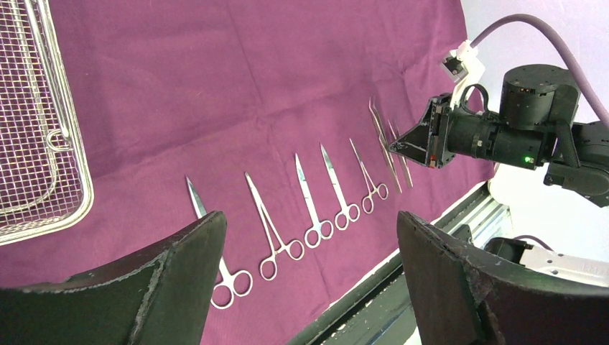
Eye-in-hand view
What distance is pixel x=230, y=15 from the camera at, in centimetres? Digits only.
37.7
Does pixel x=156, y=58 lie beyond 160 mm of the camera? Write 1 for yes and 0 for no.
1
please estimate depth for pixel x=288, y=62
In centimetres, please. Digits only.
42.4
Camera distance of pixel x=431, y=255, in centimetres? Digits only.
10.2
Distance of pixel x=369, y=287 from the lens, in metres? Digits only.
0.510
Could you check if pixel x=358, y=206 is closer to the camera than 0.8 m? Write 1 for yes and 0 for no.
1
